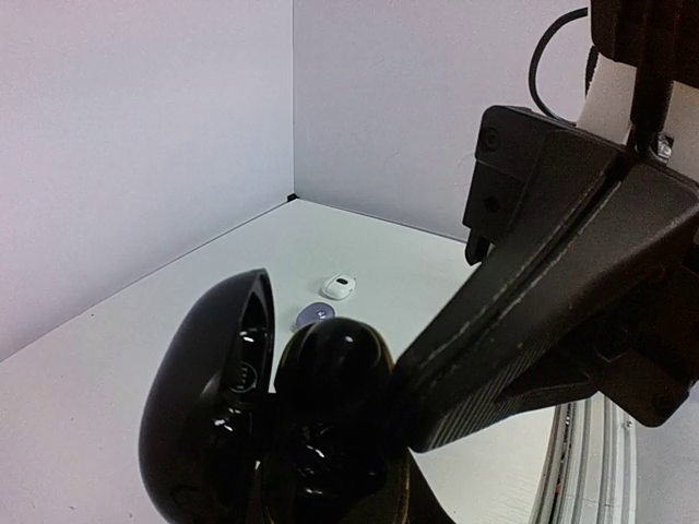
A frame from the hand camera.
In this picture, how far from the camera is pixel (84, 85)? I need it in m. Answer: It's roughly 0.453 m from the lens.
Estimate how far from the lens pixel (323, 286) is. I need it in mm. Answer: About 613 mm.
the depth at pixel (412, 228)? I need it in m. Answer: 0.909 m, roughly.
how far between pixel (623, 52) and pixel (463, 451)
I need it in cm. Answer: Around 39.7 cm, point to point.
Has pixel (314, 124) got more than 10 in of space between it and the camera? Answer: Yep.
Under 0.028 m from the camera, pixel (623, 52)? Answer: Nope.
